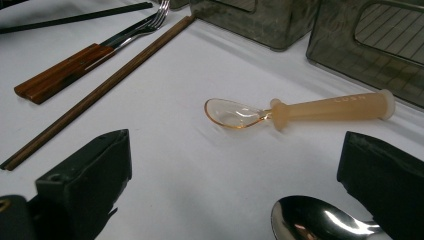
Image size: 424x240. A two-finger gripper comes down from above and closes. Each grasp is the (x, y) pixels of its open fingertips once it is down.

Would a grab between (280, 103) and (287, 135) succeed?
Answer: No

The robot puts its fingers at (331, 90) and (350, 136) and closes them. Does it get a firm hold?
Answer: Yes

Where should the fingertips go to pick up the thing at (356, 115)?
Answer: [[317, 95], [333, 131]]

